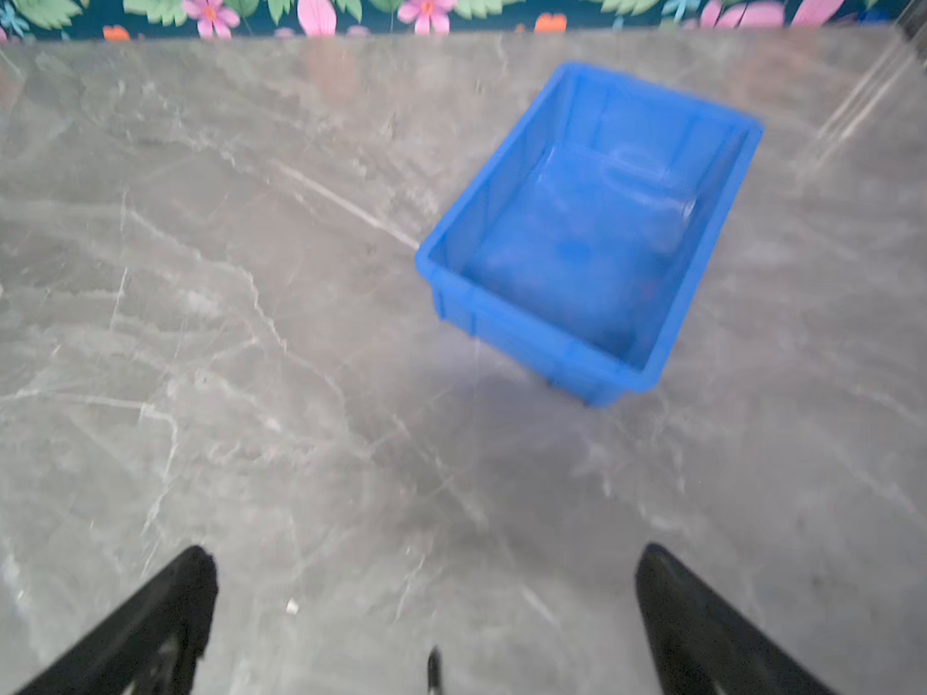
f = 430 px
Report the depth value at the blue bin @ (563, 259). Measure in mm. 292 millimeters
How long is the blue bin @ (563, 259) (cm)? 20 centimeters
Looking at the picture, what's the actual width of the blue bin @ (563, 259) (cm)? 13 centimeters
